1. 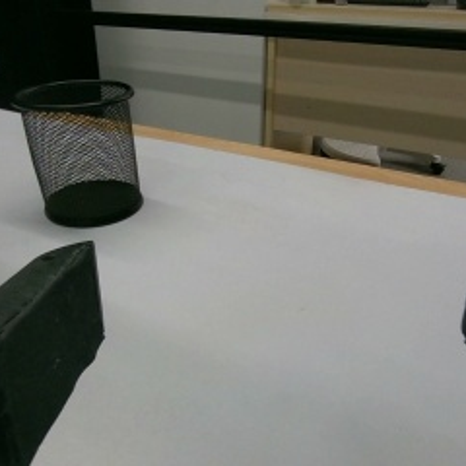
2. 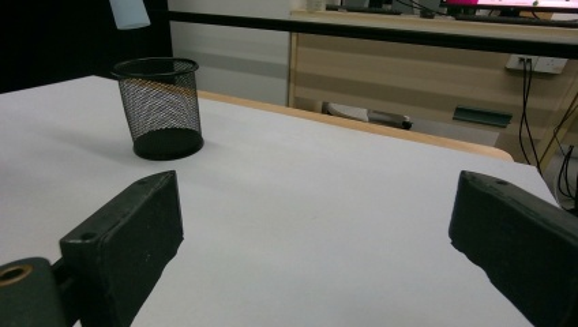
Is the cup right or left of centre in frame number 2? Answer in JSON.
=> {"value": "left"}
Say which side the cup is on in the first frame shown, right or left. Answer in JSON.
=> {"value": "left"}
